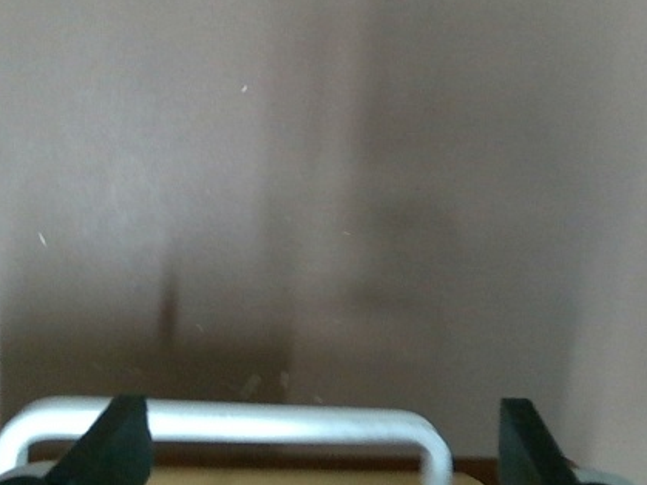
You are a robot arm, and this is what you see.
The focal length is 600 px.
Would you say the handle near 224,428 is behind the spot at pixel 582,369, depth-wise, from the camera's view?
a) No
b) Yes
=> a) No
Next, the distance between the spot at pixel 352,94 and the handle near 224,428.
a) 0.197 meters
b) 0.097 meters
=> a) 0.197 meters
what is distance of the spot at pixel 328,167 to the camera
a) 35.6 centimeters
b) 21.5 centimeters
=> a) 35.6 centimeters
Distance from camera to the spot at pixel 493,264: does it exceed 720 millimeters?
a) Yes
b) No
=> b) No
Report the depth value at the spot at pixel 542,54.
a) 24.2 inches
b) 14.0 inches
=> b) 14.0 inches
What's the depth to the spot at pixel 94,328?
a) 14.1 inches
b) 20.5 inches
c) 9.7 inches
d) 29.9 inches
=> a) 14.1 inches
